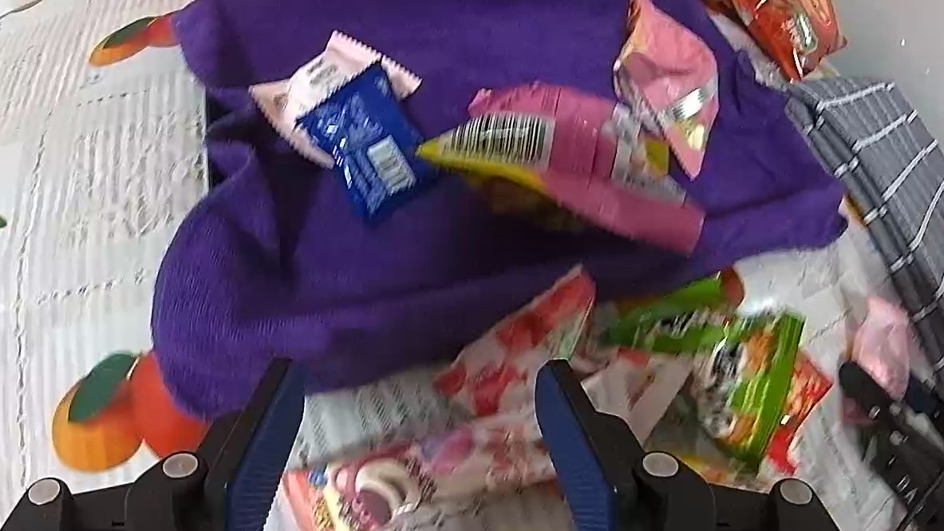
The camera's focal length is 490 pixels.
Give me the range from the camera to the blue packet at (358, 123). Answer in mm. 202 millimetres.
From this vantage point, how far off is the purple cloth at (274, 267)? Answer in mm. 182 millimetres.
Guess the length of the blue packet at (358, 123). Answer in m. 0.059 metres.
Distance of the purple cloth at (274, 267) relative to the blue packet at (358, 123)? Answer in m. 0.070 metres.
